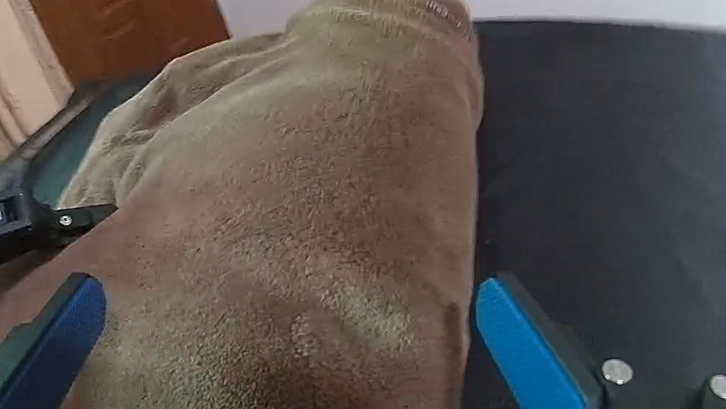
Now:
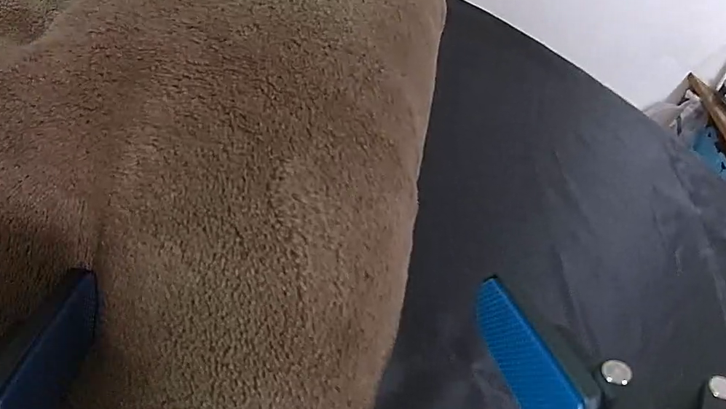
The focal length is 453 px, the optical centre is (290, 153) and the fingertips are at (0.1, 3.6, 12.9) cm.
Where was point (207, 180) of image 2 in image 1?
[237, 326]
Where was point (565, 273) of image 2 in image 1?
[686, 263]
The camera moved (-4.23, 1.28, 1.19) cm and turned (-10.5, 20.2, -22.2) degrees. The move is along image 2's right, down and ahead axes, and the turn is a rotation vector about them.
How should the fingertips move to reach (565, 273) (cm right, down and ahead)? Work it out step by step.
Match in image 1: (686, 263)
Lens distortion: too large to triangulate
Depth by eye ≈ 18.8 cm
Right of the camera ≈ 13.6 cm
Down from the camera ≈ 5.9 cm
Offset = (right, down, depth) - fingertips = (13.6, 5.9, 18.8) - (0.1, 3.6, 12.9) = (13.5, 2.3, 5.9) cm
Would the fingertips close on that exact spot? no
